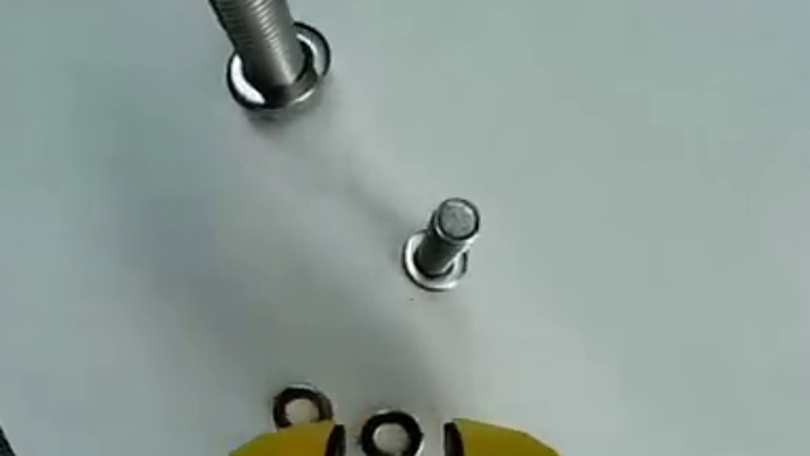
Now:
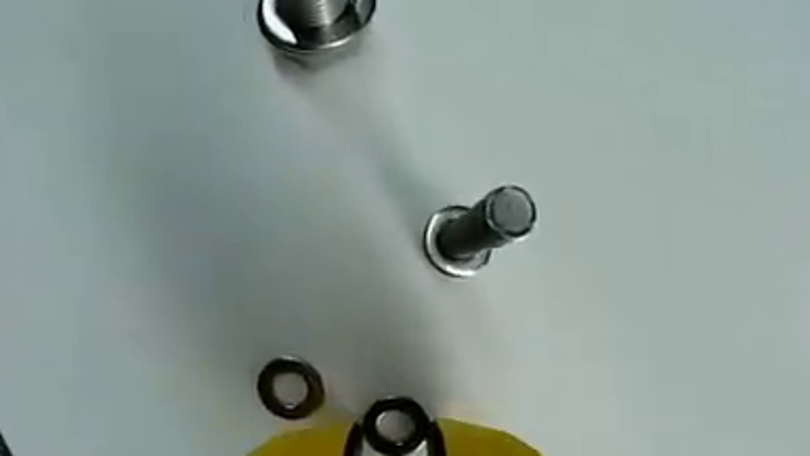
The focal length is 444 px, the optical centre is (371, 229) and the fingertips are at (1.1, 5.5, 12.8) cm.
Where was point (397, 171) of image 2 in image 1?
[373, 203]
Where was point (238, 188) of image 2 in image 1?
[231, 238]
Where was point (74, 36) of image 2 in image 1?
[59, 115]
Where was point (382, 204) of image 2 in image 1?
[362, 235]
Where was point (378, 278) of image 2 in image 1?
[366, 302]
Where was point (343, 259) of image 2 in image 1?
[334, 290]
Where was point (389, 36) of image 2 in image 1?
[349, 83]
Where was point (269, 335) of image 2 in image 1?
[271, 366]
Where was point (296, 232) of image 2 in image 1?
[289, 271]
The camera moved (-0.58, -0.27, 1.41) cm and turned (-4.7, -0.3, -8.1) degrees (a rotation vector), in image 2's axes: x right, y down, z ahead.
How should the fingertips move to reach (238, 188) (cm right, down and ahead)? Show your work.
Match in image 1: (231, 238)
Lens distortion: small
Without the rotation = (231, 238) rotated by (4.7, 0.3, 8.1) degrees = (236, 182)
Parallax in y = 182 - 188 = -6 px, too small to triangulate
Depth ≈ 13.8 cm
Right of the camera ≈ -4.3 cm
Down from the camera ≈ -1.3 cm
Offset = (right, down, depth) - fingertips = (-4.3, -1.3, 13.8) - (1.1, 5.5, 12.8) = (-5.4, -6.8, 1.0) cm
Between the fingers? no
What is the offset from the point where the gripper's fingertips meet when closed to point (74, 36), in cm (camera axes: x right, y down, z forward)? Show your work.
Match in image 1: (59, 115)
Lens distortion: too large to triangulate
Depth ≈ 14.6 cm
Right of the camera ≈ -12.8 cm
Down from the camera ≈ -8.3 cm
Offset = (right, down, depth) - fingertips = (-12.8, -8.3, 14.6) - (1.1, 5.5, 12.8) = (-13.9, -13.8, 1.8) cm
Between the fingers? no
